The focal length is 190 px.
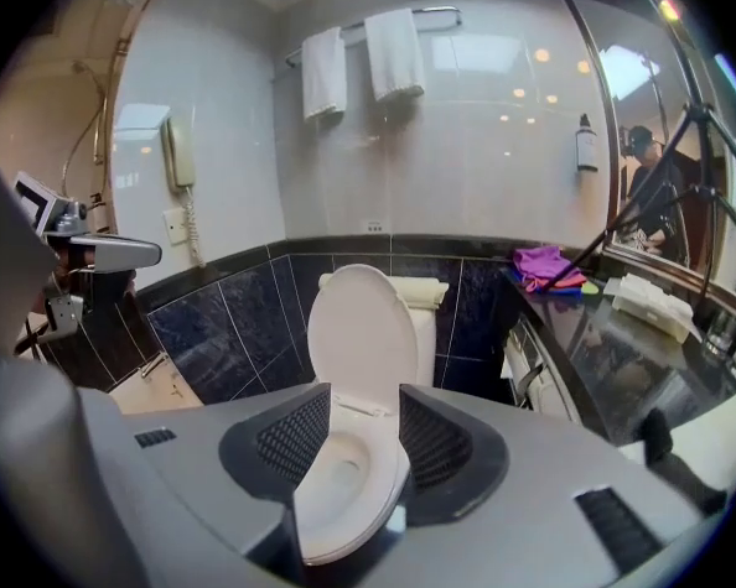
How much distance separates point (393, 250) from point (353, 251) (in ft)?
0.48

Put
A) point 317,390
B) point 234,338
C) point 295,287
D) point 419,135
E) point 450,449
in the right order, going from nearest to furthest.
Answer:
point 450,449
point 317,390
point 419,135
point 234,338
point 295,287

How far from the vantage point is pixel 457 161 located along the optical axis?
430mm

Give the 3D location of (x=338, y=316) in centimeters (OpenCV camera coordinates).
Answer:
(-8.4, 6.5, 53.4)

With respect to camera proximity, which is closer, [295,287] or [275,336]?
[275,336]

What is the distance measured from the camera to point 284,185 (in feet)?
2.14

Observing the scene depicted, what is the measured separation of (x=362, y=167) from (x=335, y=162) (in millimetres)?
103

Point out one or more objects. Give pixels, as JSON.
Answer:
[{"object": "dark glassy counter", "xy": [615, 341]}]

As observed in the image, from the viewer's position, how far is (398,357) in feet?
1.60

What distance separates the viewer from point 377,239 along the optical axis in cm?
61.3

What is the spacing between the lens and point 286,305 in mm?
806

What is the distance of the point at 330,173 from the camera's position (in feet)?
1.88

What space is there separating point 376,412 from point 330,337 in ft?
0.90

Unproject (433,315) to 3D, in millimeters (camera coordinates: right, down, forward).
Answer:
(201, 65, 560)

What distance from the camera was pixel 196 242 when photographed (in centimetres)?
37.4

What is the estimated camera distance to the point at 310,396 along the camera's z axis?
8.9cm

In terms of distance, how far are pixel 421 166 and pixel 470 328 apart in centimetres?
56.0

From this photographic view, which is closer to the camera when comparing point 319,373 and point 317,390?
point 317,390
